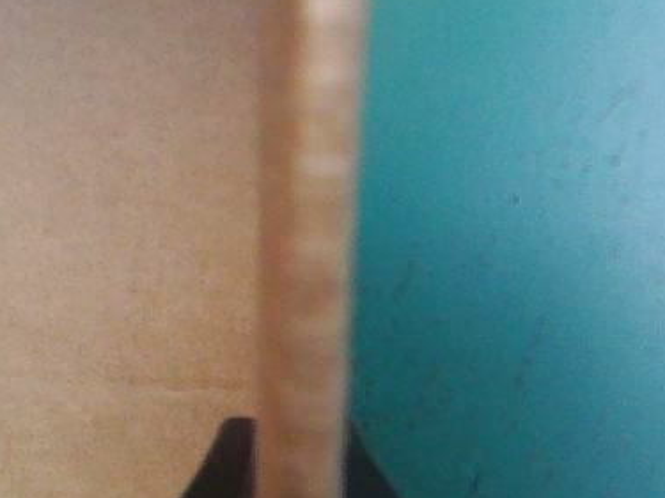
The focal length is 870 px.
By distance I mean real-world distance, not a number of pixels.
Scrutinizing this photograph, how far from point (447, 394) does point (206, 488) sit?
0.20m

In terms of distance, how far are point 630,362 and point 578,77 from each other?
0.09 metres

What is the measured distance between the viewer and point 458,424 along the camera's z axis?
0.925ft

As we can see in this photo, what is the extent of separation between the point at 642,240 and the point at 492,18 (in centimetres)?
9.1

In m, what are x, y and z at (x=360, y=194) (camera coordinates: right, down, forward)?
(0.010, -0.019, 0.308)

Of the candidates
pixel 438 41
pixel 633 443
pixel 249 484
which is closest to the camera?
pixel 249 484

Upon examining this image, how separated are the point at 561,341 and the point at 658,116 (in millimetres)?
75

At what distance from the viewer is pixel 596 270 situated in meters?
0.28

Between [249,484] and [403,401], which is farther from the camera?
[403,401]

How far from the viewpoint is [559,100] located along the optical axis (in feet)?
0.95

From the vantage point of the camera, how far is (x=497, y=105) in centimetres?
29.6

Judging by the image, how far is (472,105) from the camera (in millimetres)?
300

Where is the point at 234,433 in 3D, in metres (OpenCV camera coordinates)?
(-0.012, 0.023, 0.111)

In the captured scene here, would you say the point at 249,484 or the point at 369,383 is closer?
the point at 249,484

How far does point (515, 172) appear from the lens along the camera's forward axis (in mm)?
290

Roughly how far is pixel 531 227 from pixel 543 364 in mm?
43

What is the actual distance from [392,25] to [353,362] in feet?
0.40

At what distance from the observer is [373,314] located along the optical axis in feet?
0.98

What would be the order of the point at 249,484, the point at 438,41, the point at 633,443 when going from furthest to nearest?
the point at 438,41, the point at 633,443, the point at 249,484

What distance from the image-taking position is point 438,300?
0.29m

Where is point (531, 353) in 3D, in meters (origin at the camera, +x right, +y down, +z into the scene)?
(0.062, 0.033, 0.278)

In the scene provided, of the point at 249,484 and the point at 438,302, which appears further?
the point at 438,302

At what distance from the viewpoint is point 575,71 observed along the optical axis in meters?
0.29
